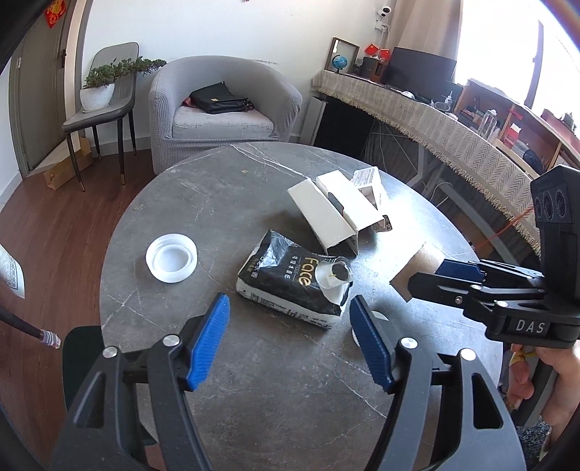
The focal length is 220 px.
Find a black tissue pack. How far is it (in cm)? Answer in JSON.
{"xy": [290, 286], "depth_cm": 13.9}
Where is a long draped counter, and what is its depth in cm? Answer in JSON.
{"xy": [435, 123], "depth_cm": 68.4}
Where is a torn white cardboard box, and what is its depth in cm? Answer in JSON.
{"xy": [337, 214], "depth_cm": 18.5}
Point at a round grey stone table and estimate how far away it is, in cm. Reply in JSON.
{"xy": [232, 188], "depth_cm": 24.1}
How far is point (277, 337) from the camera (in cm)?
13.6
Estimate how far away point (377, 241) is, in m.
0.233
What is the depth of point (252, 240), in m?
0.194
